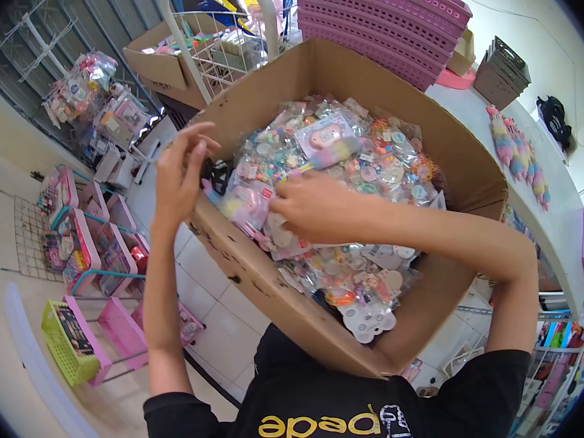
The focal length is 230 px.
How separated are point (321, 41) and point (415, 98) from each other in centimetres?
17.7

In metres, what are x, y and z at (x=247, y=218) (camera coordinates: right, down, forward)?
(-0.068, -0.001, 0.345)

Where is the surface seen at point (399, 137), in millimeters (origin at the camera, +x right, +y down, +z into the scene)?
(178, -134, 325)

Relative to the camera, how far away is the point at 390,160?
0.32m

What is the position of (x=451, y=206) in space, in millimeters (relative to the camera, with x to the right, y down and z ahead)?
(302, -21, 347)

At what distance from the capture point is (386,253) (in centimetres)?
32.0

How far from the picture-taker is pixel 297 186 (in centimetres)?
22.5

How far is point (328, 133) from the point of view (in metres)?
0.34

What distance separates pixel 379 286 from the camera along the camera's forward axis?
318 mm

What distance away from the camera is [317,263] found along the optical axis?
13.80 inches

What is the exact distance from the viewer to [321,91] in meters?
0.40

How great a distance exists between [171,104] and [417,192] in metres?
1.18

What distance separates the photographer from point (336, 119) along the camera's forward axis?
35.3 cm

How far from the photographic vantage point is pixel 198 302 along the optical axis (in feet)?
4.01

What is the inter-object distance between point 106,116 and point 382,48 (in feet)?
4.05
